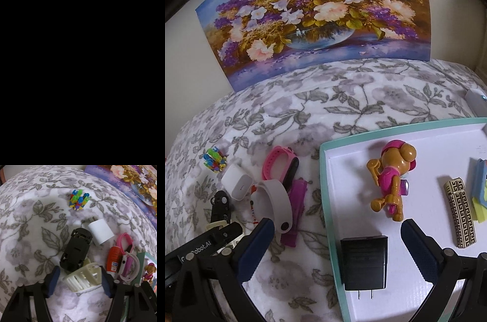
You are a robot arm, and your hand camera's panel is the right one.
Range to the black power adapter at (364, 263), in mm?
Maybe 103mm.
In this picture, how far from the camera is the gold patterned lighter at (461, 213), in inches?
Around 4.2in.
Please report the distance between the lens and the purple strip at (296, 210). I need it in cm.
The purple strip at (296, 210) sits about 16.6cm away.
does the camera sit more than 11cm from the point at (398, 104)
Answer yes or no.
Yes.
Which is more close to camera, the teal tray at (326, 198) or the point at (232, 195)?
The teal tray at (326, 198) is nearer the lens.
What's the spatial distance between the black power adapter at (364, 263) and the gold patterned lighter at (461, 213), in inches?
Roughly 4.6in.
